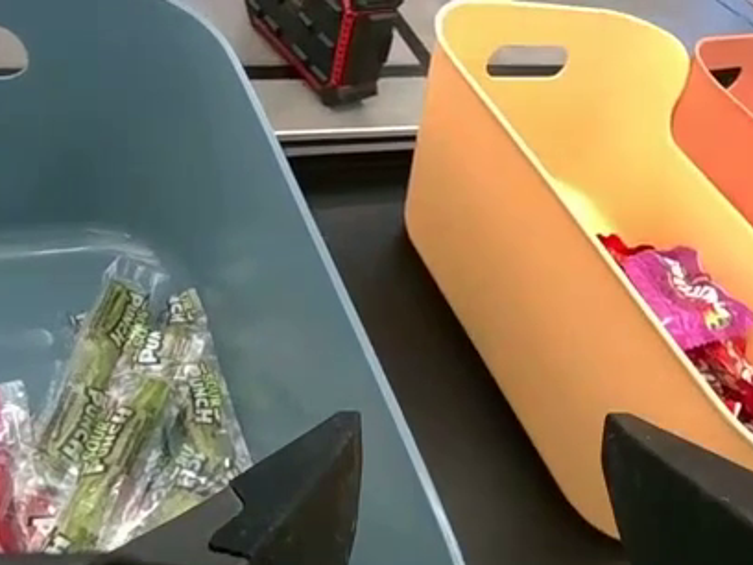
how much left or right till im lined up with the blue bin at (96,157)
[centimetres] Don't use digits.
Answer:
Left: fifteen centimetres
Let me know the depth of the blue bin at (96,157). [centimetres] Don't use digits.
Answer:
Twenty-five centimetres
